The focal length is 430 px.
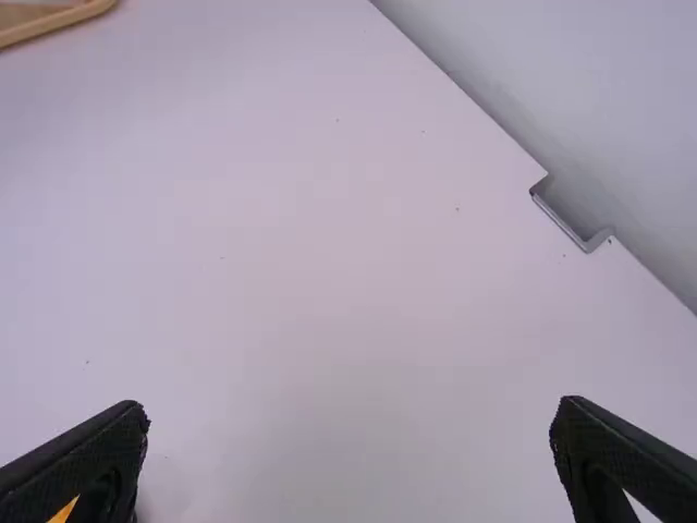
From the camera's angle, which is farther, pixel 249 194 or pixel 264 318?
pixel 249 194

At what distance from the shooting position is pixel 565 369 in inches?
10.89

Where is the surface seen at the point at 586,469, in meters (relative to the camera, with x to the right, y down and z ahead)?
(0.046, 0.040, 0.083)

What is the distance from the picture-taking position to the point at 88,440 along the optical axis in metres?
0.07

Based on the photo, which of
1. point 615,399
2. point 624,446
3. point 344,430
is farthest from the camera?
point 615,399

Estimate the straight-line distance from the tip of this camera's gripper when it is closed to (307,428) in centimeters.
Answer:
16.1

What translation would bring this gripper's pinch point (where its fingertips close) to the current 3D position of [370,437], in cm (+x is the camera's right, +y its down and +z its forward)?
(1.1, 6.4, 15.1)

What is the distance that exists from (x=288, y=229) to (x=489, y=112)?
0.22m

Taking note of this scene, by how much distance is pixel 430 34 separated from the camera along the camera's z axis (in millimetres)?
385

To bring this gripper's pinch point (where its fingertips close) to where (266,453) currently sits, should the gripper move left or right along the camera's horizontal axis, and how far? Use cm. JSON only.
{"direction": "left", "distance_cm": 4.7}

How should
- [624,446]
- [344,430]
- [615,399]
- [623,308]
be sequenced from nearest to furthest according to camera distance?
[624,446]
[344,430]
[615,399]
[623,308]

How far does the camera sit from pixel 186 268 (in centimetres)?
27.0

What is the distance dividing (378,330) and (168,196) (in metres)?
0.17

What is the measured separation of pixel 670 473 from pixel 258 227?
25.7 centimetres

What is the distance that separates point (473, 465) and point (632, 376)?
12.8cm

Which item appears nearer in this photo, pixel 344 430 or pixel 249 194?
pixel 344 430

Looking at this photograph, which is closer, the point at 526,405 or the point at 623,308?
the point at 526,405

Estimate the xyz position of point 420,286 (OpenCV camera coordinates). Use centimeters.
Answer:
(4.7, 1.3, 28.6)

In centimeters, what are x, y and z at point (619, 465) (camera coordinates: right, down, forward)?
(4.6, 3.4, 7.3)

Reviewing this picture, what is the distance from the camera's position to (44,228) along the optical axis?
0.881ft

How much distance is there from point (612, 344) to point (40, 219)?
38.6 centimetres

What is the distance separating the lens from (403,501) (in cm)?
23.5

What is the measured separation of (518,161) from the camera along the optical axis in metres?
0.34

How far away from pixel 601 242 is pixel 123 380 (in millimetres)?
338

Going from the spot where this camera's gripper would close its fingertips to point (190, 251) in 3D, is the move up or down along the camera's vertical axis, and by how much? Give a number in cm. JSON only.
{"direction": "up", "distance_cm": 4.5}

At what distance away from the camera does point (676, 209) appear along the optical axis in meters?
0.29

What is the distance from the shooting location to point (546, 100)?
0.33 meters
